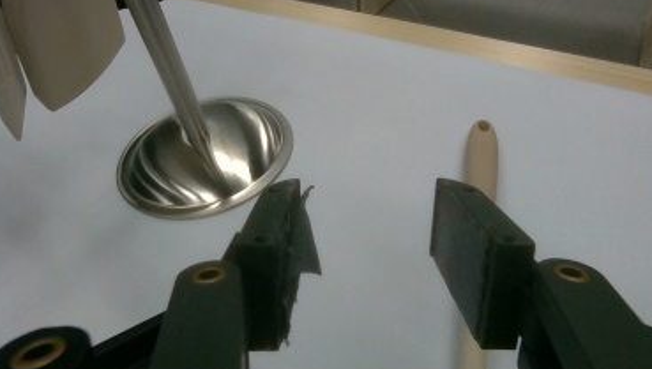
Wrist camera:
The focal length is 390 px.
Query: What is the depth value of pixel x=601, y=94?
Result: In camera coordinates, pixel x=601, y=94 has a depth of 34.0 centimeters.
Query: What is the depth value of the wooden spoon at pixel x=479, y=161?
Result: In camera coordinates, the wooden spoon at pixel x=479, y=161 has a depth of 27.3 centimeters.
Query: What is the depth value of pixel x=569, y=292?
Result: In camera coordinates, pixel x=569, y=292 has a depth of 6.2 centimeters.
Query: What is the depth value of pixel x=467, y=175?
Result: In camera coordinates, pixel x=467, y=175 has a depth of 27.5 centimeters.
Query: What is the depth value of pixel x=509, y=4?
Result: In camera coordinates, pixel x=509, y=4 has a depth of 179.0 centimeters.
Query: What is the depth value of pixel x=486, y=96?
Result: In camera coordinates, pixel x=486, y=96 has a depth of 35.0 centimeters.
